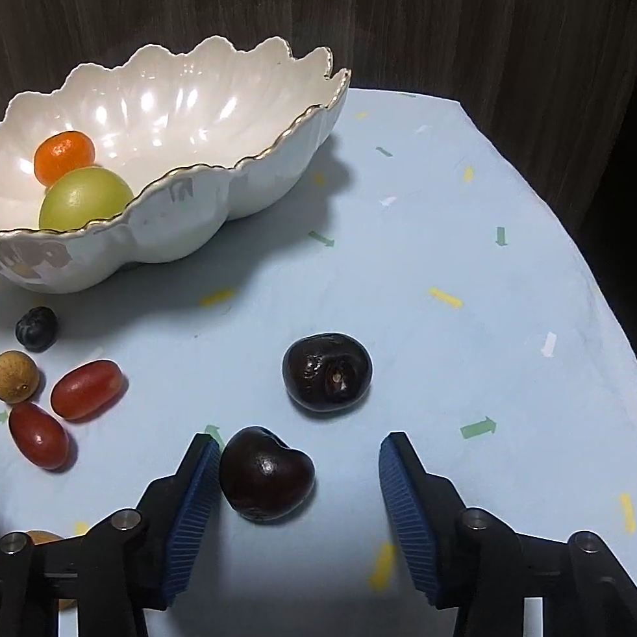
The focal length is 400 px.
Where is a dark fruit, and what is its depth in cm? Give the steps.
Location: (265, 478)
Opposite edges: (222, 452), (301, 502)
Apparent size = sqrt((301 - 222)^2 + (502 - 452)^2) = 93 px
Physical size: about 2.6 cm
Depth = focal length * physical size / apparent size = 400 * 2.6 / 93 = 11.2 cm
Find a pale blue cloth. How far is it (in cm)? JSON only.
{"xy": [287, 634], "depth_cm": 9.1}
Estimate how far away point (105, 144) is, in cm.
27.1
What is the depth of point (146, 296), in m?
0.174
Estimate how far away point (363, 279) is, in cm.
17.4
